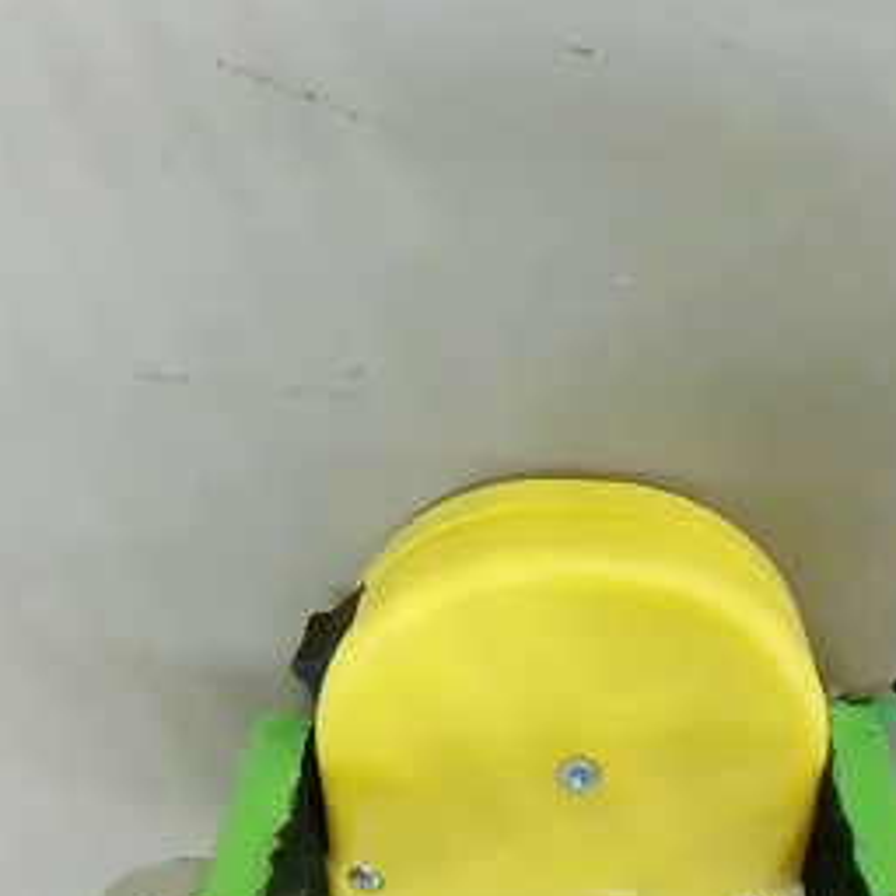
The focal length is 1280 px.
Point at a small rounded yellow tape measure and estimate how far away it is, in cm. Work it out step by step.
Location: (572, 698)
Edges: (320, 715), (824, 715)
Span in pixels = 824 - 320 = 504 px
Physical span ≈ 5.1 cm
Distance from the camera = focal length · physical span / span in pixels = 1280 · 5.1 / 504 = 13.0 cm
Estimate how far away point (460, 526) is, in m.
0.135
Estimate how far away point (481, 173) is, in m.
0.135
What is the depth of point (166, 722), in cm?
16.2
